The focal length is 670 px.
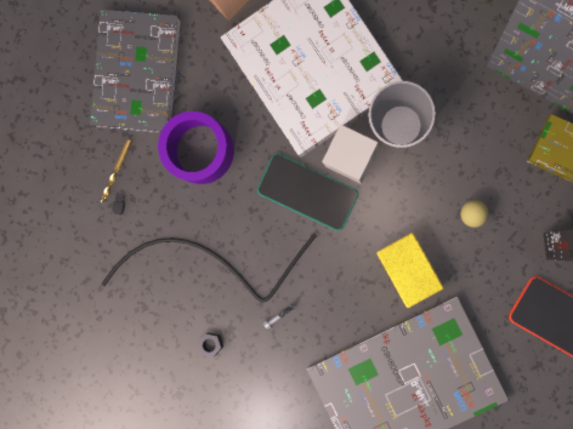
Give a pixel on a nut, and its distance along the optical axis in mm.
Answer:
(205, 349), 1014 mm

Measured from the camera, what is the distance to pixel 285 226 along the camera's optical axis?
1015mm

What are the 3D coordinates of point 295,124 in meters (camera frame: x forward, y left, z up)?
(0.995, -0.015, 0.131)

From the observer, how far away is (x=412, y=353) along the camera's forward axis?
0.956m

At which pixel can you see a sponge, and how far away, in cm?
(409,270), 94.4 cm

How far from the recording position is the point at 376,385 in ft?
3.154

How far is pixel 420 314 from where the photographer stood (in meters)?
0.958

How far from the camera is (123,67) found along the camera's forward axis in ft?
3.439

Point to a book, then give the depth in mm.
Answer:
(135,70), 1045 mm

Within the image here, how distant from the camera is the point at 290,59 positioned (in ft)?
3.286

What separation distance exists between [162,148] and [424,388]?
1.702 feet

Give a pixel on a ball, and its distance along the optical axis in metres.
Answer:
(475, 213), 0.931 metres

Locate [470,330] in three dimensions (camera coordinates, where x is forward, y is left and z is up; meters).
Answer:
(0.944, -0.267, -0.168)

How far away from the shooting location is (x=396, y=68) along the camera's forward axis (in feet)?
3.284

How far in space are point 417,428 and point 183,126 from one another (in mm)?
564

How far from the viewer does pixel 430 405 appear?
94.7cm
